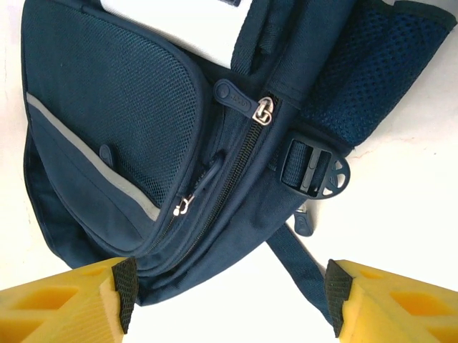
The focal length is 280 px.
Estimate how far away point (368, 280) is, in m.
0.074
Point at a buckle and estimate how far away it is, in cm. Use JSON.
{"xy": [315, 171], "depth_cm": 15.0}
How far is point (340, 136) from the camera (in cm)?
14.7
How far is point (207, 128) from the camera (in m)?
0.164
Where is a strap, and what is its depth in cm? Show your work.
Location: (300, 268)
Edges: (294, 283), (319, 266)
Size in the image = √((319 - 294)² + (283 - 266)²) = 30 px
Physical size ≈ 2.4 cm
Distance from the camera = focal length · physical size / size in the image = 280 · 2.4 / 30 = 22.4 cm
